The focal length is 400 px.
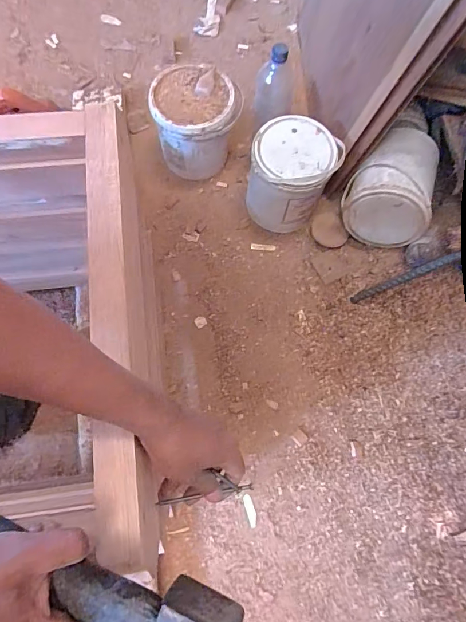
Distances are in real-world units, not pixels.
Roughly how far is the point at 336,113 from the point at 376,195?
25.3 cm

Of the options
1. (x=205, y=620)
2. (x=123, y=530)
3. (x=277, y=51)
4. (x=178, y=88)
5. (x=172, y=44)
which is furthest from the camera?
(x=172, y=44)

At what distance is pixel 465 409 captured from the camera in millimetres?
881

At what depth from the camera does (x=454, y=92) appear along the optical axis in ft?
2.877

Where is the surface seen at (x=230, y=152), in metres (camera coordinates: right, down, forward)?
(-0.006, -0.439, 1.118)

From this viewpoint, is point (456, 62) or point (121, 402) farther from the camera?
point (456, 62)

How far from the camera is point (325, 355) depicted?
3.040ft

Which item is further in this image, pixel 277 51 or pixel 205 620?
pixel 277 51

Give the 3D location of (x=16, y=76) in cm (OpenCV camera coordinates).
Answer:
(-66.6, -72.1, 124.1)

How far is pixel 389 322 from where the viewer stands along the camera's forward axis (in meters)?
0.937

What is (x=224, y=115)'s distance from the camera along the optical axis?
0.888m

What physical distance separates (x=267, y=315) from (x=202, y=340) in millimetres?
163

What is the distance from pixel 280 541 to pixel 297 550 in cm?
3.8

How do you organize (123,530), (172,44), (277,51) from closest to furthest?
1. (123,530)
2. (277,51)
3. (172,44)

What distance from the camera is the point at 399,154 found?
0.883 metres

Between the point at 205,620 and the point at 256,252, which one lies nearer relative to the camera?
the point at 205,620

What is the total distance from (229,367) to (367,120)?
0.614m

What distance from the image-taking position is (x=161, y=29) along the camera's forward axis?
1.254 m

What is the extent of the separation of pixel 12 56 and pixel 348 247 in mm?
1161

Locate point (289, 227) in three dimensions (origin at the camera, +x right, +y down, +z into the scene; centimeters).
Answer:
(14.2, -21.0, 102.0)

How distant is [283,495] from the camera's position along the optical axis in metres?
0.831

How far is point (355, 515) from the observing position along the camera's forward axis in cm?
82.6

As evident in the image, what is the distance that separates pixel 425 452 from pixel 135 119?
112.3 centimetres
